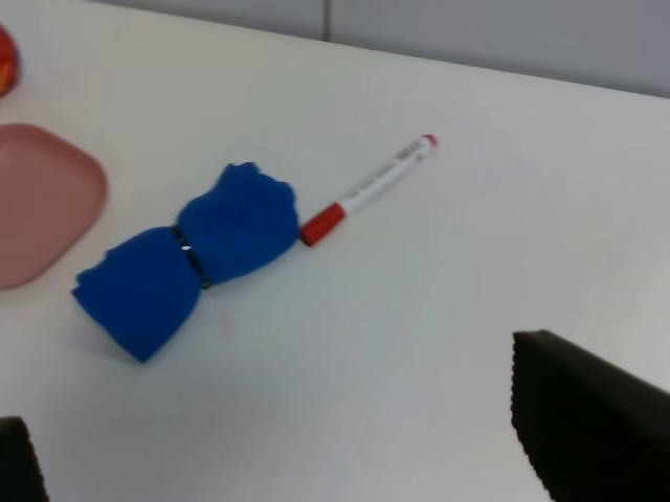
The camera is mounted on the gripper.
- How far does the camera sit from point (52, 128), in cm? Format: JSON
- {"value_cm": 48.0}
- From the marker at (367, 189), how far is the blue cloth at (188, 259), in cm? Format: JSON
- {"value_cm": 14.5}
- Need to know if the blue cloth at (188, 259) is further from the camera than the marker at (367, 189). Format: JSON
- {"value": false}
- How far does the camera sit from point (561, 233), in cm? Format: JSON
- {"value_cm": 44.6}
